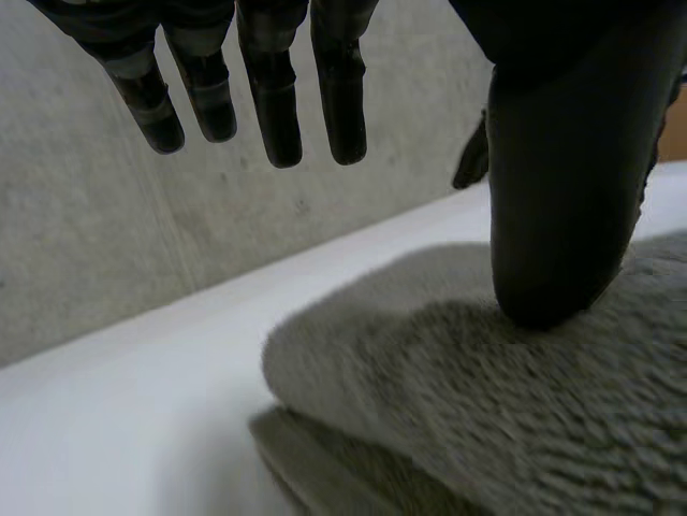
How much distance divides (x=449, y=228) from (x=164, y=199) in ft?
1.388

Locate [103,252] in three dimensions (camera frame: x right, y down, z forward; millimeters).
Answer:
(-328, -13, 569)

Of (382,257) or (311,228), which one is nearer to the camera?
(382,257)

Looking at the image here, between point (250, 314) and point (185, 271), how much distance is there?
19.6cm

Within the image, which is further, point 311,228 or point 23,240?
point 311,228

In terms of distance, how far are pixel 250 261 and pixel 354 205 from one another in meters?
0.214

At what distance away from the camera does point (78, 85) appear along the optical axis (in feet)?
1.768

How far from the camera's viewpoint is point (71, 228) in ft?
1.799

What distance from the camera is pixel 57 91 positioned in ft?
1.735

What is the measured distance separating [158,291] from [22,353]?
17.6cm

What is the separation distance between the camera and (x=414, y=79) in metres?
0.799

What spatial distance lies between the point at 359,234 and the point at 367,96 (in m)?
0.250

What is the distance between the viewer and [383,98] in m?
0.769

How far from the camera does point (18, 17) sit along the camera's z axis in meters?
0.505

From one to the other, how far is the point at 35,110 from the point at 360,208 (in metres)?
0.488

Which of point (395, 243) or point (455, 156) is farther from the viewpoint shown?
point (455, 156)

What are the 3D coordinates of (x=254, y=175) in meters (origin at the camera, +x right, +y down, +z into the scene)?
(-0.141, -0.135, 0.664)

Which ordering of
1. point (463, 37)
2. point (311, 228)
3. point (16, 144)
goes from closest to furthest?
point (16, 144)
point (311, 228)
point (463, 37)

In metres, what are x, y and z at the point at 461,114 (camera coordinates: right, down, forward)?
(0.240, -0.303, 0.866)

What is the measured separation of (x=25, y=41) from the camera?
50.9 centimetres

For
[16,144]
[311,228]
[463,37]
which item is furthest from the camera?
[463,37]

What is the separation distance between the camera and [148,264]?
0.599m

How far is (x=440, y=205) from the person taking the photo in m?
0.799
